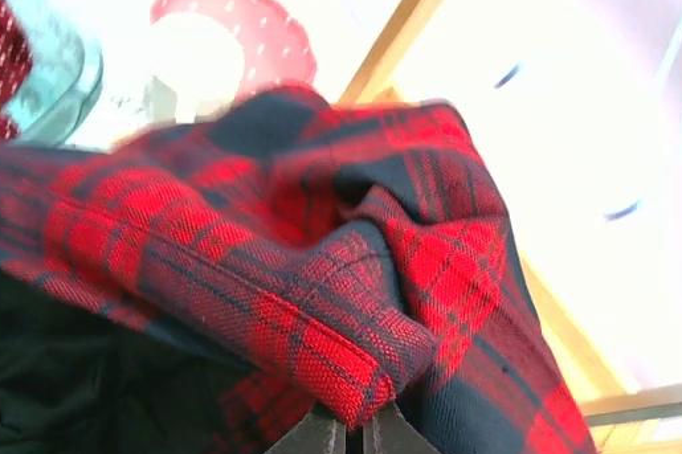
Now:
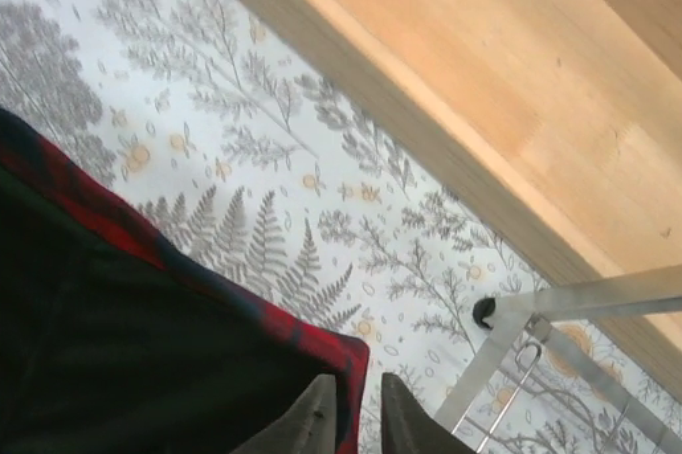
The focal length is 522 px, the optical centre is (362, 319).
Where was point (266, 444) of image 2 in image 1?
on the gripper
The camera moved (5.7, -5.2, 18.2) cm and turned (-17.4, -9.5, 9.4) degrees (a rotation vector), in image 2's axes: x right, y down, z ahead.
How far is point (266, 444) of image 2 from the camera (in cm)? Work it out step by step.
In image 1: it moves with the camera, so can't triangulate
Depth ≈ 9.2 cm
